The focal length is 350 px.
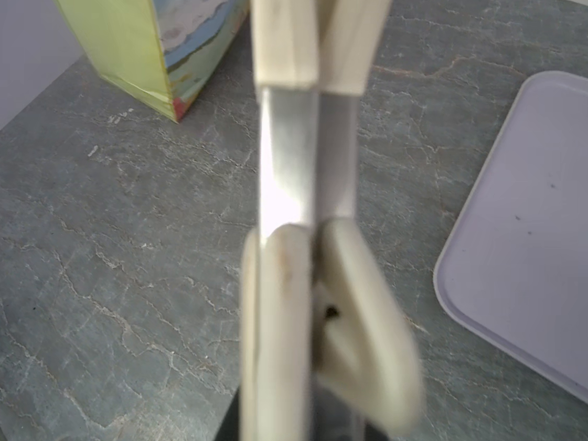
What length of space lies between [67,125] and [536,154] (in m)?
0.571

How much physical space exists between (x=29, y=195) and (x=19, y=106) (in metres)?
0.213

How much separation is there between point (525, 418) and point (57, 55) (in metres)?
0.745

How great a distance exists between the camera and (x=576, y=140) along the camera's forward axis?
33.0 centimetres

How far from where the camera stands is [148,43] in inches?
13.28

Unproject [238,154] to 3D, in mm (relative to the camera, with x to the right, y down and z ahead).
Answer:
(-64, -73, 407)

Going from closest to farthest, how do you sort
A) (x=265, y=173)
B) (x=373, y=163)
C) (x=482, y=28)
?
(x=265, y=173)
(x=373, y=163)
(x=482, y=28)

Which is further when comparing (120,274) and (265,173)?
(120,274)

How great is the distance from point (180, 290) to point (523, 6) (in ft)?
1.641

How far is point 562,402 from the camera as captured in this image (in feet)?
0.892

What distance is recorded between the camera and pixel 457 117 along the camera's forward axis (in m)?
0.368

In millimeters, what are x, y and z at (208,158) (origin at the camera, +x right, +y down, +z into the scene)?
(-101, -70, 414)

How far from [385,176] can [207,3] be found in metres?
0.246

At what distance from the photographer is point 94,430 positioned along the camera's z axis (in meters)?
0.334

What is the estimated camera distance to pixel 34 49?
539 mm

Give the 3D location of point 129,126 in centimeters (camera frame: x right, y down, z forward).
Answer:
(-21.7, -11.9, 45.9)

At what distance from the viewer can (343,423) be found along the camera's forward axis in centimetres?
6.6

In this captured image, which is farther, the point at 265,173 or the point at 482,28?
the point at 482,28

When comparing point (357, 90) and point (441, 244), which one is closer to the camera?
point (357, 90)

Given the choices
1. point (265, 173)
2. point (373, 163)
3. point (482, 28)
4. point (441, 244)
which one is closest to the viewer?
point (265, 173)

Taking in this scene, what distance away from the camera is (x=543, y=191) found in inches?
12.66

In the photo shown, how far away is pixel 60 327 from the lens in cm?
37.6

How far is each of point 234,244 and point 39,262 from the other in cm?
23.3
